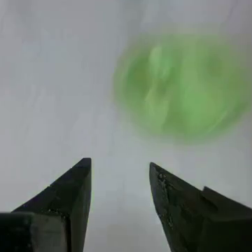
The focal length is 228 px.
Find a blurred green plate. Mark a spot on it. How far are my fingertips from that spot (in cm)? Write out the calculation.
Where the fingertips would meet: at (116, 166), depth ≈ 10.9 cm
Blurred green plate: at (183, 88), depth ≈ 27.4 cm
Ahead = object depth - fingertip depth = 27.4 - 10.9 = 16.5 cm
Right of the fingertips ≈ 9.6 cm
Down from the fingertips ≈ -6.5 cm
Straight-line distance = sqrt(ahead^2 + right^2 + down^2) = sqrt(16.5^2 + 9.6^2 + (-6.5)^2) = 20.2 cm
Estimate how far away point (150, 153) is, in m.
0.25
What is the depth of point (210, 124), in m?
0.25
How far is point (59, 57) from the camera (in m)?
0.32
